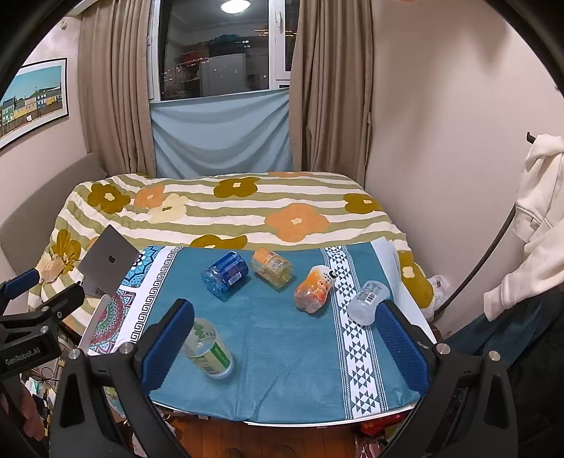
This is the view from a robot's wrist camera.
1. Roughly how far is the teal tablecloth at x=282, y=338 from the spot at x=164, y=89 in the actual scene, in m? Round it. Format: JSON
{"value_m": 1.80}
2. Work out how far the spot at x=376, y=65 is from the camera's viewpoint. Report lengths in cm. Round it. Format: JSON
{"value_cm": 99}
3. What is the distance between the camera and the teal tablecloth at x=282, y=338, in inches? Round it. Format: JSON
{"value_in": 14}
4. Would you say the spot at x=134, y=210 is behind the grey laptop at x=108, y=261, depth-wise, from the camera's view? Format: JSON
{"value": true}
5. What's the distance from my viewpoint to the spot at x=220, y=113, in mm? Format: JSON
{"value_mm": 1337}
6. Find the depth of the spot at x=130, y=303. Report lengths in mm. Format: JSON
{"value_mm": 401}
